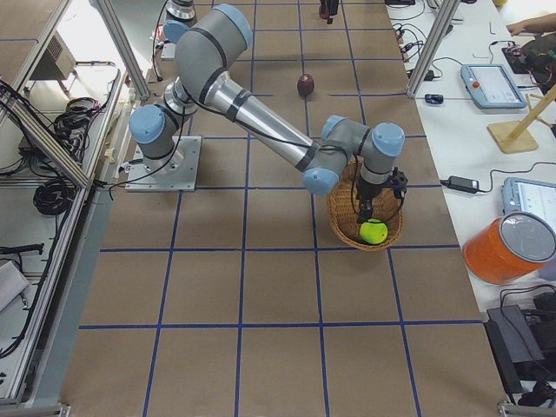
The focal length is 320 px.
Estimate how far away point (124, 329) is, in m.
0.94
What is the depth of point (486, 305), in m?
1.04
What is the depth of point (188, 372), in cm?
88.8
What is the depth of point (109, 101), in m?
2.32
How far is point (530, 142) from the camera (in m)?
1.36
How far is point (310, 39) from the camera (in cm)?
162.3
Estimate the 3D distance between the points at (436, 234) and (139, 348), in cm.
99.6
